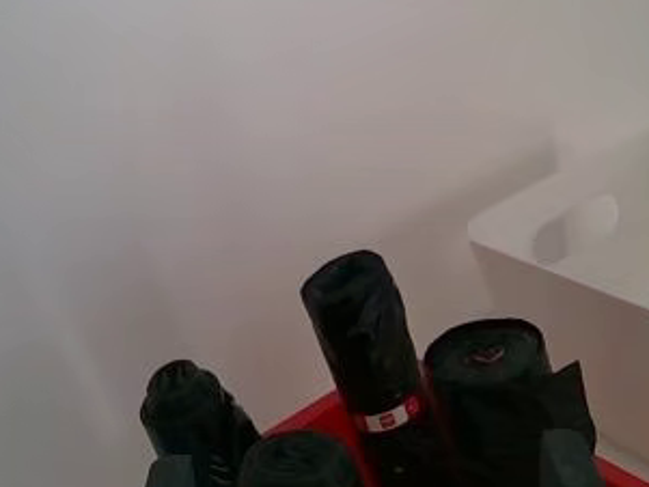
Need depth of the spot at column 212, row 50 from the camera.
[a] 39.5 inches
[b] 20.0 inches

[b]

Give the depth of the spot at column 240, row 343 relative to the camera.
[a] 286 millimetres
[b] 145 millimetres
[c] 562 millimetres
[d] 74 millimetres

[c]

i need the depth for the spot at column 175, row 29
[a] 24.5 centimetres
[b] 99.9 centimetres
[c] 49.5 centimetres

[c]

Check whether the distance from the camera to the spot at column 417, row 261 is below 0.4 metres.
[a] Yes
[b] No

[b]

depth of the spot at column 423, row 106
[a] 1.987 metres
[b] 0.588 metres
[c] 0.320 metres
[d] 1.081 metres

[b]

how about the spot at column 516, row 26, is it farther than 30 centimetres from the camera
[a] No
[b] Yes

[b]

